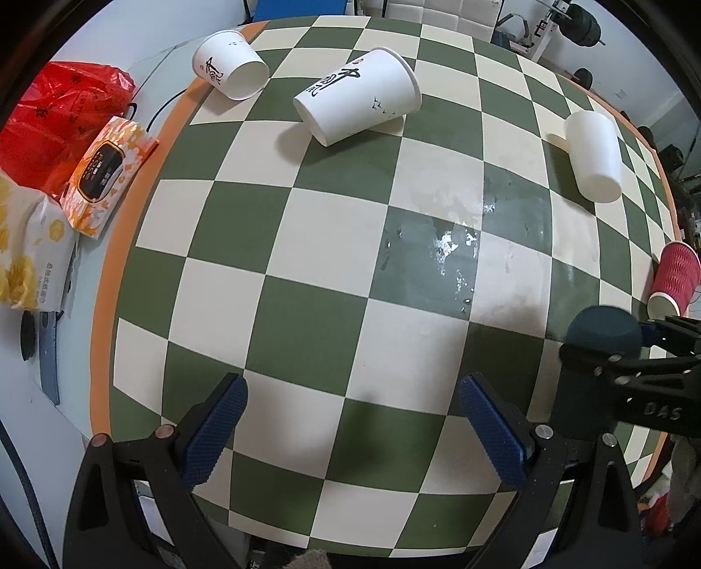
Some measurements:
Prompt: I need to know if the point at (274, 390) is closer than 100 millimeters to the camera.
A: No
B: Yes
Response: A

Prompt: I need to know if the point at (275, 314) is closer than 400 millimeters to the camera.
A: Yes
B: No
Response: A

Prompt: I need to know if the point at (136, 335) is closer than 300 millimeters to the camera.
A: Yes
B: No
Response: A

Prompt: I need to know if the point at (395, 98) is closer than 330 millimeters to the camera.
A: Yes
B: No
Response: A

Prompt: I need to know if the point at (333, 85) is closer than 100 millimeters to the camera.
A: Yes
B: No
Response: B

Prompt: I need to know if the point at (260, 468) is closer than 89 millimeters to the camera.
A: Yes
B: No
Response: B

